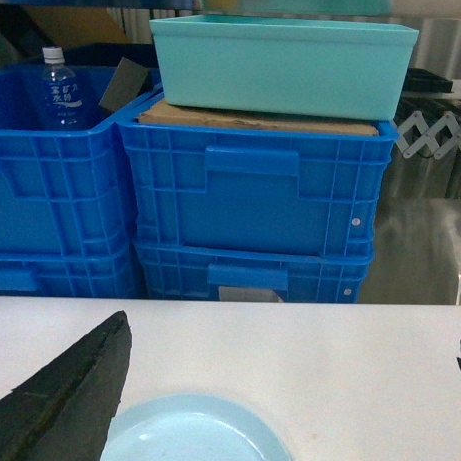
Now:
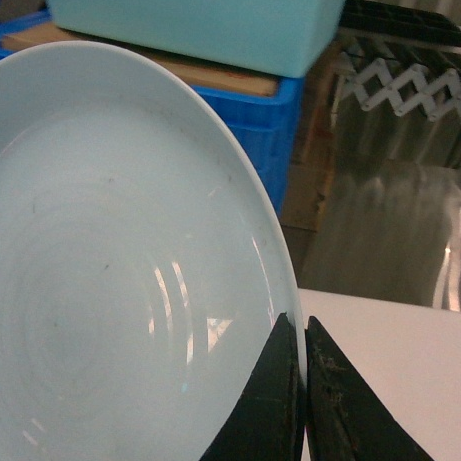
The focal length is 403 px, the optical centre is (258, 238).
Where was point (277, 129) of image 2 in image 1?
[389, 162]
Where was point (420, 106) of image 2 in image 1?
[424, 147]
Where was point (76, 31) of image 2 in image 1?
[183, 105]
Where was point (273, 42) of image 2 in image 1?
[368, 94]
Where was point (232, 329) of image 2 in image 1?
out of view
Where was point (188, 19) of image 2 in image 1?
[293, 83]
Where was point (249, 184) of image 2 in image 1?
moved
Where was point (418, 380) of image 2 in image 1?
out of view
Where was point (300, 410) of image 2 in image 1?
on the gripper
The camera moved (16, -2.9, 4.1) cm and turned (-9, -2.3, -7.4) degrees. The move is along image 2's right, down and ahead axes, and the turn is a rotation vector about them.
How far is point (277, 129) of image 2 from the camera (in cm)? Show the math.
Same point in image 1: (389, 162)
Lens distortion: small
Without the rotation = (389, 162) rotated by (9, 2.3, 7.4) degrees = (426, 112)
Disparity in x = 426 - 277 = 149 px
Pixels from centre = 426 - 258 = 168 px
Depth = (focal length * move right - pixels from centre * move ahead) / disparity = (403 * 16 - 168 * 4.1) / 149 = (6448 - 688.8) / 149 = 5759.2 / 149 = 38.7 cm
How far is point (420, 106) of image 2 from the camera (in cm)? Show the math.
Same point in image 1: (424, 147)
Lens distortion: small
Without the rotation = (424, 147) rotated by (9, 2.3, 7.4) degrees = (467, 100)
Disparity in x = 467 - 420 = 47 px
Pixels from centre = 467 - 258 = 209 px
Depth = (focal length * move right - pixels from centre * move ahead) / disparity = (403 * 16 - 209 * 4.1) / 47 = (6448 - 856.9) / 47 = 5591.1 / 47 = 119.0 cm
